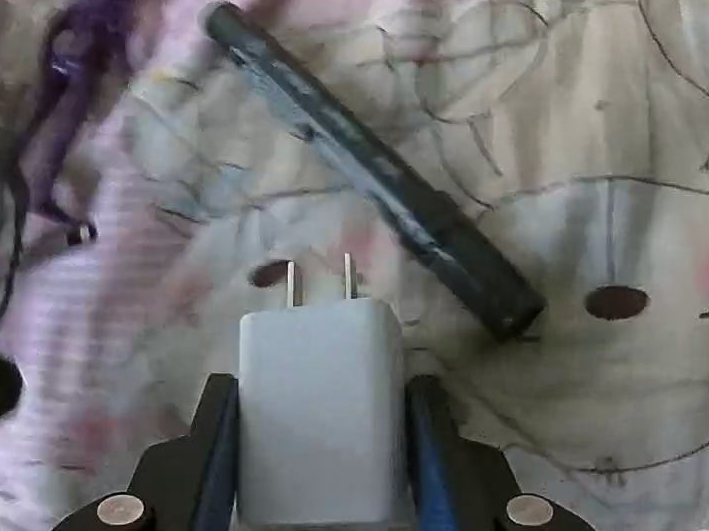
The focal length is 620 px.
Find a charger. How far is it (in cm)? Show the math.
Position in the image: (316, 372)
Edge pixels: (238, 390), (402, 390)
Span in pixels = 402 - 238 = 164 px
Physical span ≈ 3.1 cm
Depth = focal length * physical span / span in pixels = 620 * 3.1 / 164 = 11.7 cm
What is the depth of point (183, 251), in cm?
17.3
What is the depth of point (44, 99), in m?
0.213
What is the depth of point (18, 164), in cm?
21.6
